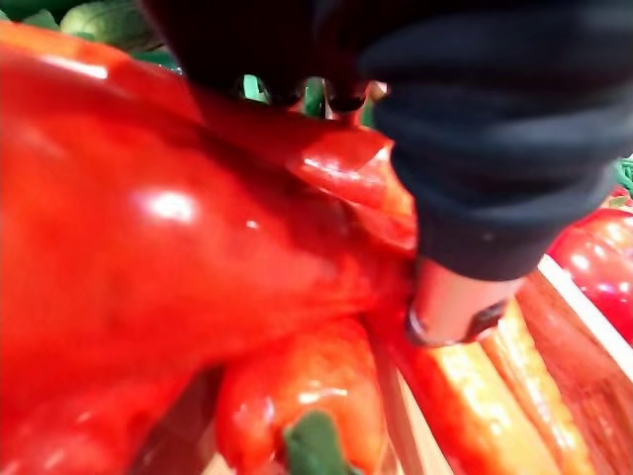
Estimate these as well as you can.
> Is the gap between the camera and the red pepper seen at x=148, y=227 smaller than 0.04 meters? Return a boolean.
False
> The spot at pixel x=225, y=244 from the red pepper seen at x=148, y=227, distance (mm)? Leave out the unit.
15
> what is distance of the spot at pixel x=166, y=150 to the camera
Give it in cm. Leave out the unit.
7
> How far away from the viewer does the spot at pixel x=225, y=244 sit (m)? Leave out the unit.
0.06
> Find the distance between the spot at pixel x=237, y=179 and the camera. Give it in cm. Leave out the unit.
7
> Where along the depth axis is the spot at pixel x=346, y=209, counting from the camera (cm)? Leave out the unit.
8
